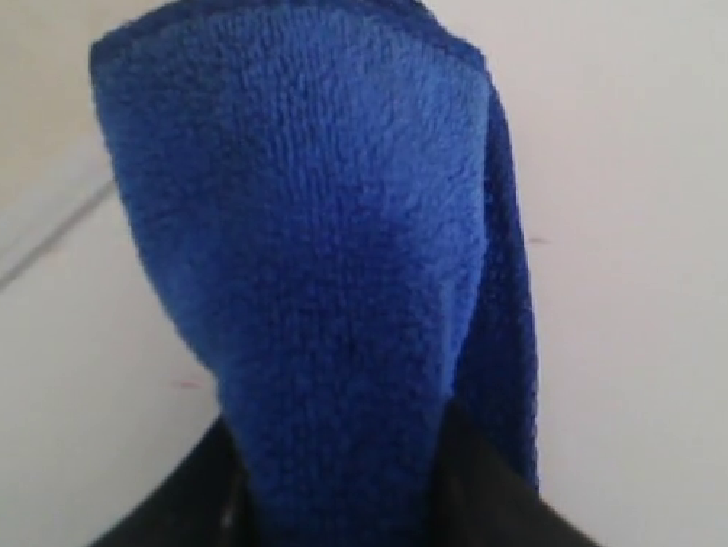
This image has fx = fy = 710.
viewer distance to the board @ (663, 215) (cm): 15.0
less depth (the marker @ (187, 383) vs the cloth @ (316, 215)): cloth
Distance (the cloth @ (316, 215), the board @ (663, 215)) (cm): 9.5
closer: the surface at (480, 504) or the surface at (715, 325): surface at (480, 504)
